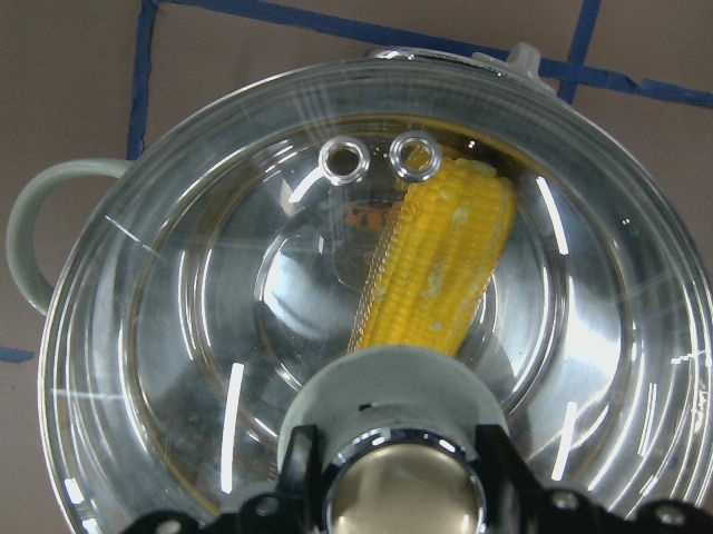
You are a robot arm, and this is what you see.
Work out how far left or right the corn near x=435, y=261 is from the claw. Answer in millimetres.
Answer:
21 millimetres to the right
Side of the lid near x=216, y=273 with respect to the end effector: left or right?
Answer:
Left
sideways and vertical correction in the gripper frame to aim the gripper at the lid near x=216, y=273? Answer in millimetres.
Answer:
80 millimetres to the left, 45 millimetres up
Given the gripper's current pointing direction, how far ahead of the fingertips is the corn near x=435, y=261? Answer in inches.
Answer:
~2.7 inches
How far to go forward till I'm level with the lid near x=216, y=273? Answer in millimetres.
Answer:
~92 millimetres
